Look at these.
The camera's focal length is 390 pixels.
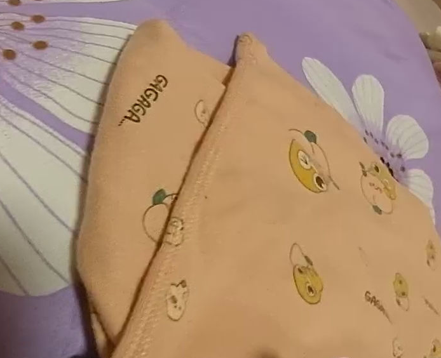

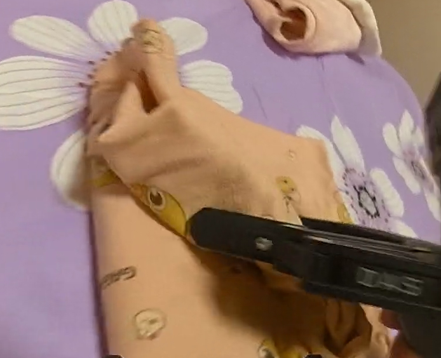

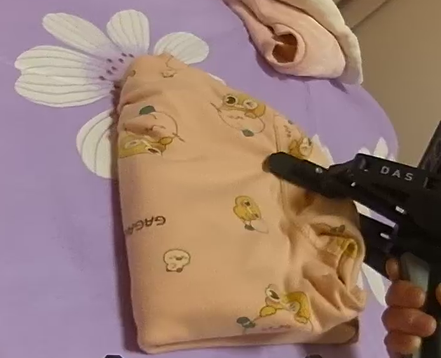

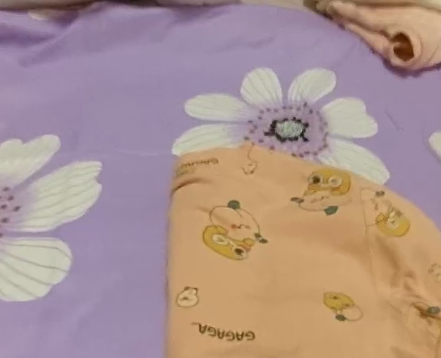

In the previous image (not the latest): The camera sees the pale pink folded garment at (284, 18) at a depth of 52.5 centimeters.
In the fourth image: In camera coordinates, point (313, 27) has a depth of 55.9 centimeters.
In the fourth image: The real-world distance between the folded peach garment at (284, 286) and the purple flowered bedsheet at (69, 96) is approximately 34.9 centimeters.
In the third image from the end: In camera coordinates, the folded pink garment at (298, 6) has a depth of 44.5 centimeters.
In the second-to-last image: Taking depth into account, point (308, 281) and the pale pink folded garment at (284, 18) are 42.5 centimeters apart.
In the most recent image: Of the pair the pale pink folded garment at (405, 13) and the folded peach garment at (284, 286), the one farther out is the pale pink folded garment.
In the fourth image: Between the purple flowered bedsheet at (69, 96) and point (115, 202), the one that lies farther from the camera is the purple flowered bedsheet at (69, 96).
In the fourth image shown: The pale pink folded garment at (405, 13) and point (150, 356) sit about 57.0 centimeters from each other.
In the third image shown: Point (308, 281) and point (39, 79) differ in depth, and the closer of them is point (308, 281).
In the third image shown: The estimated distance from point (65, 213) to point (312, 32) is 46.4 centimeters.
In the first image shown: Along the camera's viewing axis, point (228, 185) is 15.2 centimeters out.
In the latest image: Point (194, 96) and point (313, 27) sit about 23.8 centimeters from each other.
